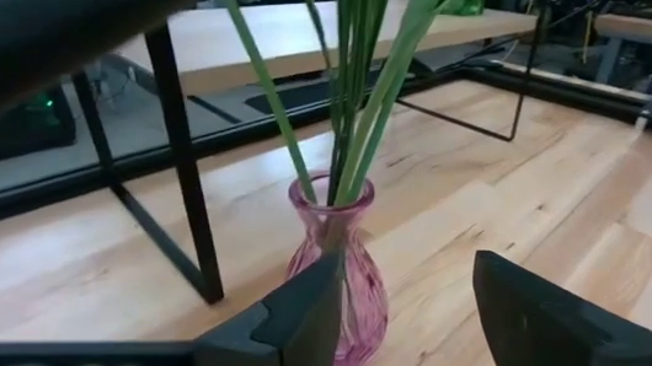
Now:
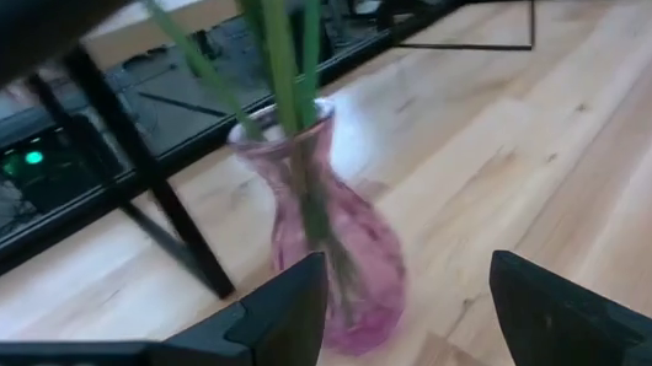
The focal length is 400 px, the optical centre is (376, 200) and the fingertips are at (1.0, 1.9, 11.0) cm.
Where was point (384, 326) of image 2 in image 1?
[359, 361]
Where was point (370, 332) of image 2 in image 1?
[348, 364]
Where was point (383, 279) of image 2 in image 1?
[370, 320]
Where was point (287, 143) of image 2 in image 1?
[333, 210]
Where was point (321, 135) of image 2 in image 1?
[359, 212]
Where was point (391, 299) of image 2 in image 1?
[373, 342]
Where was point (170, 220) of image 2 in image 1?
[186, 213]
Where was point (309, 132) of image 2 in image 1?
[353, 209]
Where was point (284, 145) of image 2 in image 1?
[330, 211]
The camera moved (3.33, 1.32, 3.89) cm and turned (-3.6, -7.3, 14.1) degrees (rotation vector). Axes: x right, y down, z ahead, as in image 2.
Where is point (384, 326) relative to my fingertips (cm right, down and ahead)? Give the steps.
In image 1: (359, 361)
Lens distortion: small
Without the rotation = (359, 361) rotated by (3.6, 7.3, -14.1) degrees = (446, 327)
Parallax in x = 446 - 384 = 62 px
Pixels from centre = 446 - 376 = 70 px
Depth = (focal length * move right - pixels from centre * move ahead) / parallax = (400 * 3.33 - 70 * 3.89) / 62 = (1332 - 272.3) / 62 = 1059.7 / 62 = 17.1 cm
Right of the camera = (x - centre x) * depth / focal length = (384 - 376) * 17.1 / 400 = 0.3 cm
Down from the camera = (y - centre y) * depth / focal length = (326 - 200) * 17.1 / 400 = 5.4 cm
Offset = (right, down, depth) - fingertips = (0.3, 5.4, 17.1) - (1.0, 1.9, 11.0) = (-0.7, 3.5, 6.1) cm
Between the fingers? no
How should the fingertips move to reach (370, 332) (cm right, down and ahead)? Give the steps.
In image 1: (348, 364)
Lens distortion: small
Without the rotation = (348, 364) rotated by (3.6, 7.3, -14.1) degrees = (436, 332)
Parallax in x = 436 - 370 = 66 px
Pixels from centre = 436 - 376 = 60 px
Depth = (focal length * move right - pixels from centre * move ahead) / parallax = (400 * 3.33 - 60 * 3.89) / 66 = (1332 - 233.4) / 66 = 1098.6 / 66 = 16.6 cm
Right of the camera = (x - centre x) * depth / focal length = (370 - 376) * 16.6 / 400 = -0.2 cm
Down from the camera = (y - centre y) * depth / focal length = (332 - 200) * 16.6 / 400 = 5.5 cm
Offset = (right, down, depth) - fingertips = (-0.2, 5.5, 16.6) - (1.0, 1.9, 11.0) = (-1.2, 3.6, 5.6) cm
Between the fingers? no
